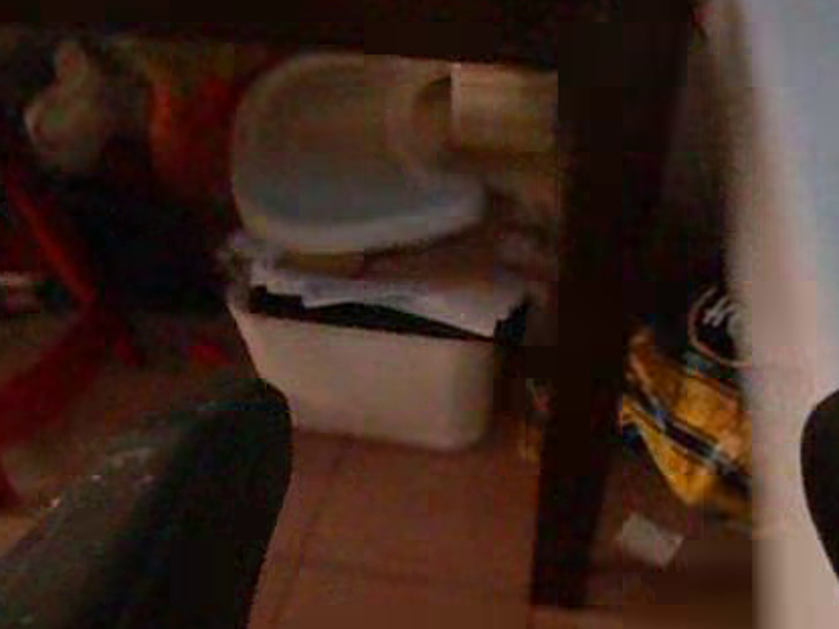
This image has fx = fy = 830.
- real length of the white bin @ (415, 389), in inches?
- close to 10.8 inches
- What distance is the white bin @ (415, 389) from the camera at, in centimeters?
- 92.8 centimeters or so.
